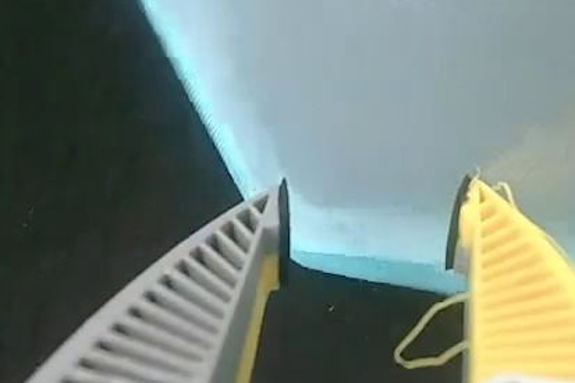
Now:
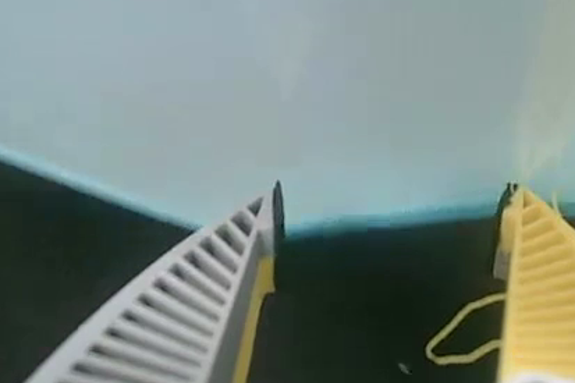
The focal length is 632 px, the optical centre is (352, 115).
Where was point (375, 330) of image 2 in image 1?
hidden
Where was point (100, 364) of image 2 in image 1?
on the gripper
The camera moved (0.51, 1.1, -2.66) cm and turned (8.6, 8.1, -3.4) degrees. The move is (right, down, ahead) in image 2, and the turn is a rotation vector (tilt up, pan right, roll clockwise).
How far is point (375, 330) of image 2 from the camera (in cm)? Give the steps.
Match in image 1: hidden, so can't triangulate
Depth ≈ 15.3 cm
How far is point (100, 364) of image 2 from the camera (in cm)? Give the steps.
Match in image 1: it moves with the camera, so can't triangulate
Depth ≈ 7.7 cm
